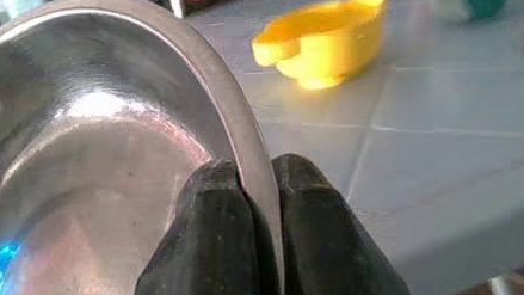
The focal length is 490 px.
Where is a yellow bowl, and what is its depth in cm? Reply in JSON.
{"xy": [320, 43], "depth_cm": 39.2}
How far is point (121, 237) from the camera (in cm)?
14.0
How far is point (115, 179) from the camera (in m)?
0.149
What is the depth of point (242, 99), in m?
0.091
